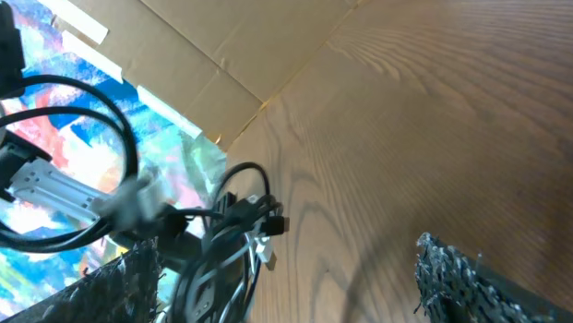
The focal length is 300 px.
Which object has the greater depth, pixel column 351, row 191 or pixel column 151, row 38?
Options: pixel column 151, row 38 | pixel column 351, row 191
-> pixel column 151, row 38
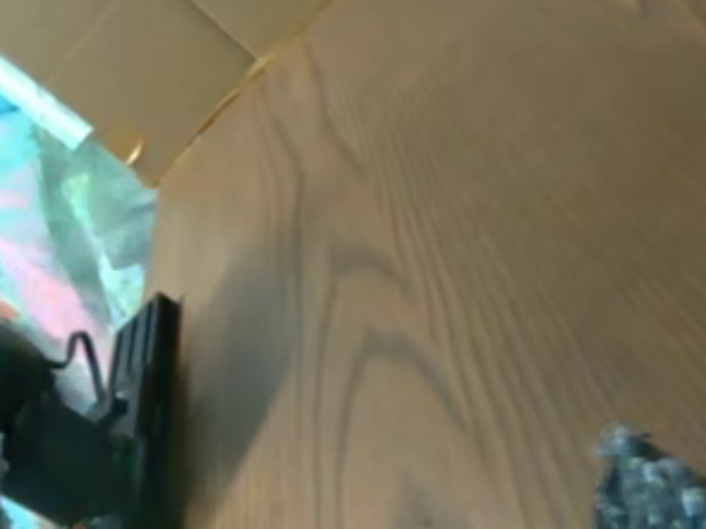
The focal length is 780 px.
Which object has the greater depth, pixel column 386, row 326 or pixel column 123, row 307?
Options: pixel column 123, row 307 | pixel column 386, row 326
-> pixel column 123, row 307
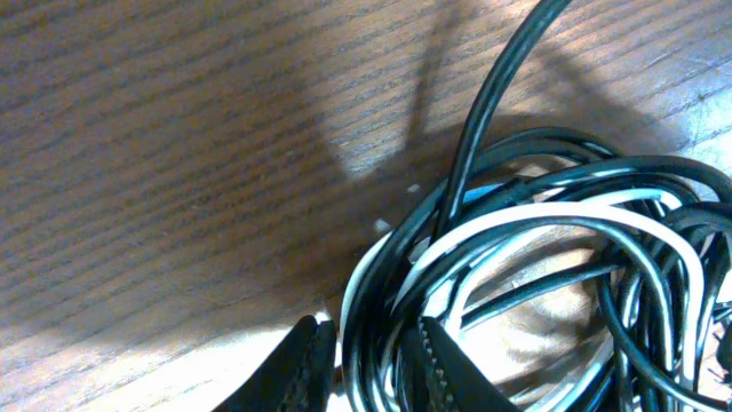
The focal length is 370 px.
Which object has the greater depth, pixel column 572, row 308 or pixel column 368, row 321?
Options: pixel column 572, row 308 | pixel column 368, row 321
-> pixel column 572, row 308
